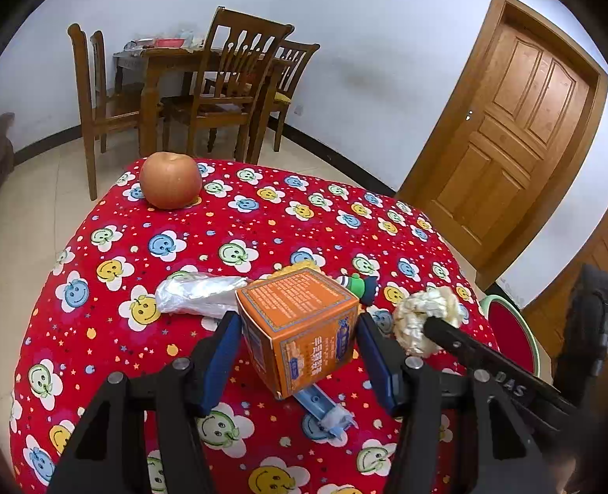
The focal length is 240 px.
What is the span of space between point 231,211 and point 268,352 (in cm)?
21.4

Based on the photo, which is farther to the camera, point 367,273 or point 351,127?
point 351,127

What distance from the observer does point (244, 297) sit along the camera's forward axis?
4.22 inches

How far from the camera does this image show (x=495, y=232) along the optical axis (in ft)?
4.54

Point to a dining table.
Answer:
[155, 58]

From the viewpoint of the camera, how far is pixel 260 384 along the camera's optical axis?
5.94 inches

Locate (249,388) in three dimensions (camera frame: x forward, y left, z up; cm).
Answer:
(14.6, 3.8, -10.0)

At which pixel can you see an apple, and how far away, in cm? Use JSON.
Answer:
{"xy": [171, 185], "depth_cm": 22.4}

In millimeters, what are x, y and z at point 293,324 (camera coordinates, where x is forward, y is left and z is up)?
(93, 4, -31)

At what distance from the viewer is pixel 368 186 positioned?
1.78 meters

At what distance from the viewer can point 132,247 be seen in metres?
0.19

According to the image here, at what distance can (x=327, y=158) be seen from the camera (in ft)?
6.30

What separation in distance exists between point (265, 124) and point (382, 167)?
892 millimetres

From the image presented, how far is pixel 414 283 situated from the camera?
283 mm

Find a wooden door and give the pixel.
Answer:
(511, 151)

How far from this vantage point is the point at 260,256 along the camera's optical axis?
9.37 inches

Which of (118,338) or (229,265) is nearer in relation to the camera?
(118,338)

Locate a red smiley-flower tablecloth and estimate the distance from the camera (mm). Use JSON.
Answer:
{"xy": [264, 214], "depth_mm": 287}

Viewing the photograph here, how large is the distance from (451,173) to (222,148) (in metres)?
1.71

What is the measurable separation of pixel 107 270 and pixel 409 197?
1.82m
